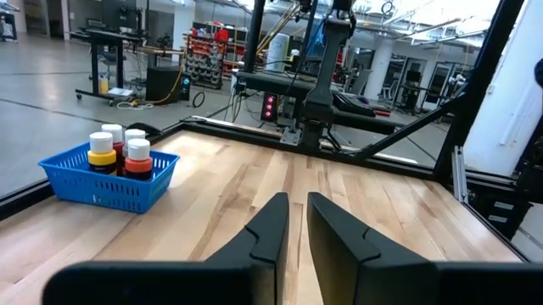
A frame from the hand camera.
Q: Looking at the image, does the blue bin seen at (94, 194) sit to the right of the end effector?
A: no
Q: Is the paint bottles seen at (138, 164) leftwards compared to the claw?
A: yes
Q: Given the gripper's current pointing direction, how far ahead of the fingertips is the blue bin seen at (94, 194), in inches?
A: 9.2 in
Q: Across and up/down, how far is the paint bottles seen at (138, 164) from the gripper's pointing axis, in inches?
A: left 7.6 in; down 3.2 in
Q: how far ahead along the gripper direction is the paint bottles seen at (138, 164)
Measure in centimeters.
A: 24.3 cm
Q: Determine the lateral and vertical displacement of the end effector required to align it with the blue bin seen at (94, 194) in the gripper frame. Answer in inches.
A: left 10.0 in; down 4.8 in
